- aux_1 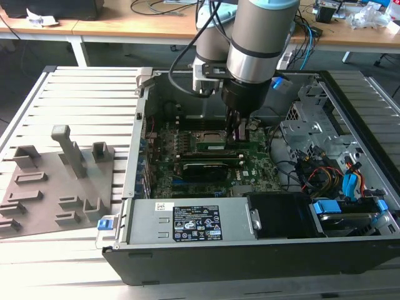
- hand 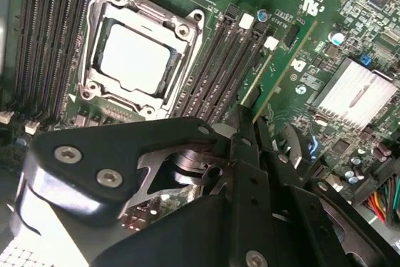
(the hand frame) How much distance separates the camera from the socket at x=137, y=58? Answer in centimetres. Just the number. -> 20.3
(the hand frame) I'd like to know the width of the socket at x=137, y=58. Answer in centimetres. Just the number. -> 7.5
